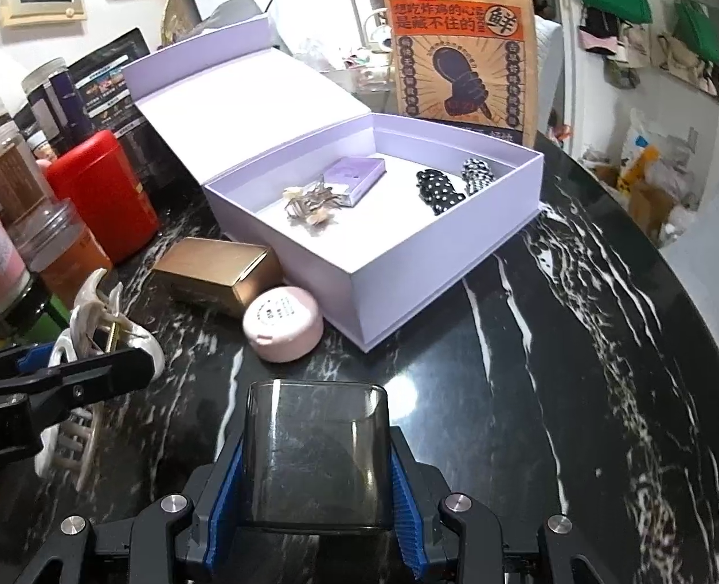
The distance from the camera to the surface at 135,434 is 177 mm.
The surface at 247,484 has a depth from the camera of 84 mm.
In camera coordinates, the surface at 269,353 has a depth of 198 mm.
